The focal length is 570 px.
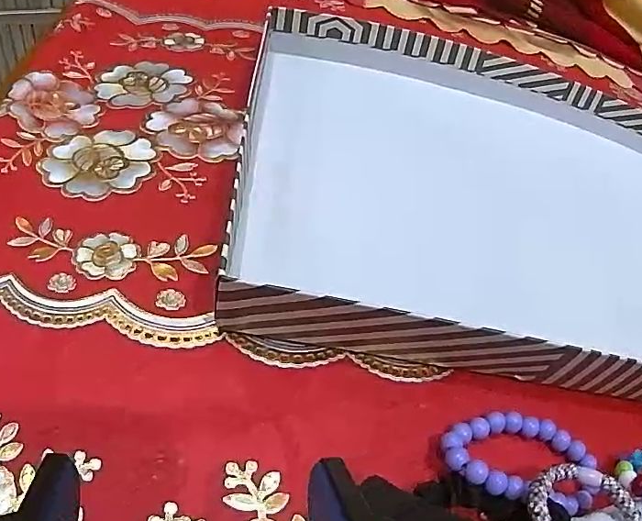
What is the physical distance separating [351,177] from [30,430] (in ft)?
0.668

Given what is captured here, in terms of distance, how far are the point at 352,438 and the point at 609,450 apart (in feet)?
0.433

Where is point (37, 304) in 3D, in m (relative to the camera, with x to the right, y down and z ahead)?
(-0.122, 0.018, 0.223)

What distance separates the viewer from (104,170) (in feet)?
0.920

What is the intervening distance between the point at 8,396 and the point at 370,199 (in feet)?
0.654

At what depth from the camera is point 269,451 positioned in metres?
0.205

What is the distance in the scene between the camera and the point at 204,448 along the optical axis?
201mm

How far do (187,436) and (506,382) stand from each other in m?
0.144

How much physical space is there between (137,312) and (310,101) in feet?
0.587

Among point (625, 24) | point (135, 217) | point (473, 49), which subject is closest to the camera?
point (135, 217)

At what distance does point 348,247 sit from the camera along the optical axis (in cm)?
27.2

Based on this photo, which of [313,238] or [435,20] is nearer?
[313,238]

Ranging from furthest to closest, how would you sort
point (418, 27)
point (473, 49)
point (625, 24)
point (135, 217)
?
point (625, 24)
point (418, 27)
point (473, 49)
point (135, 217)

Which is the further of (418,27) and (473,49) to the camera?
(418,27)

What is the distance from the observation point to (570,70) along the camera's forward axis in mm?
471

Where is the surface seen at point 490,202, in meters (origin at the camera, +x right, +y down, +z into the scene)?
(0.098, -0.035, 0.316)

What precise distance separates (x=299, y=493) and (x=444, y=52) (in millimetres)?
298

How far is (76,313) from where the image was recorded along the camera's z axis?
0.225 m

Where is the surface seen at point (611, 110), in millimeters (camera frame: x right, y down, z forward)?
(226, -118, 382)

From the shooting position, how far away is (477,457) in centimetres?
22.0

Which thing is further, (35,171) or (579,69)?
(579,69)

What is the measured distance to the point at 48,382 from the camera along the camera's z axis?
0.203 metres

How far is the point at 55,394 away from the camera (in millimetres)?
200
